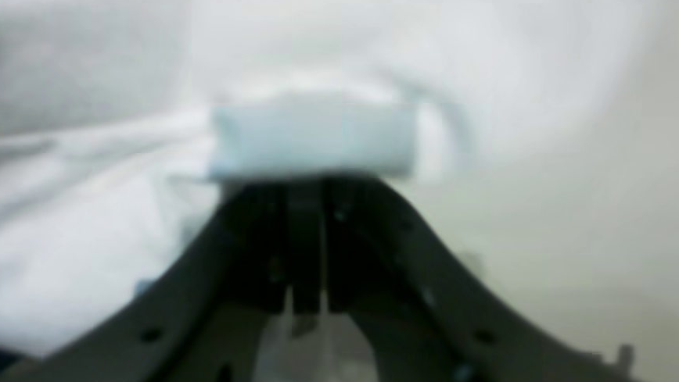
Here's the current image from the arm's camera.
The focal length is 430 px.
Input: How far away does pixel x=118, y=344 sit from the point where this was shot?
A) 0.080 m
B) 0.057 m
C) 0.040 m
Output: B) 0.057 m
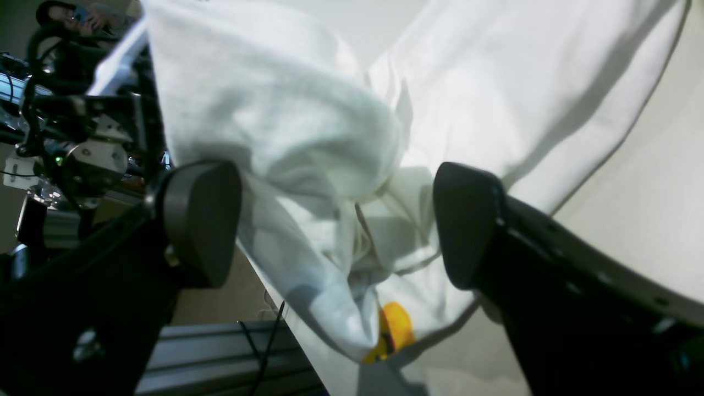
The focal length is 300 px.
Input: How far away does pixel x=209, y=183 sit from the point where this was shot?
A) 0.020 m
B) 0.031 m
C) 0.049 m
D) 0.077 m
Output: D) 0.077 m
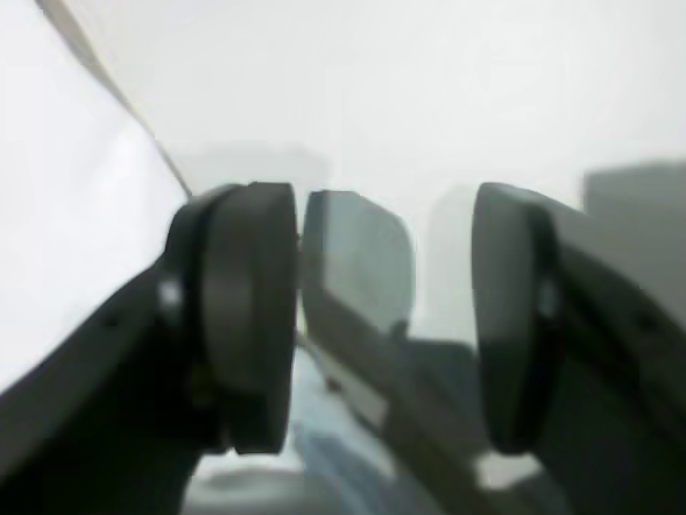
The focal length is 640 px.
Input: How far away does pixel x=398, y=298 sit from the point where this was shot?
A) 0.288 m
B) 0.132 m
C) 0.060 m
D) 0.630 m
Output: B) 0.132 m
